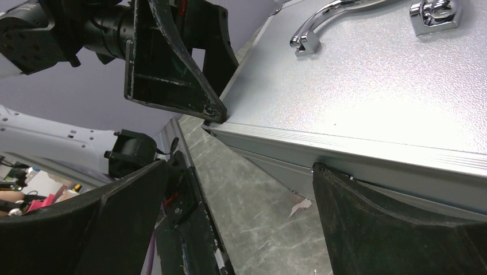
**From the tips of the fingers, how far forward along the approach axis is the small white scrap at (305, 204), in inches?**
2.0 in.

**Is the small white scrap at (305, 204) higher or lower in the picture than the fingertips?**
Lower.

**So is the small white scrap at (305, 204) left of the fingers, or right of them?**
Right.

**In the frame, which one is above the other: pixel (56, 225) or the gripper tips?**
The gripper tips.

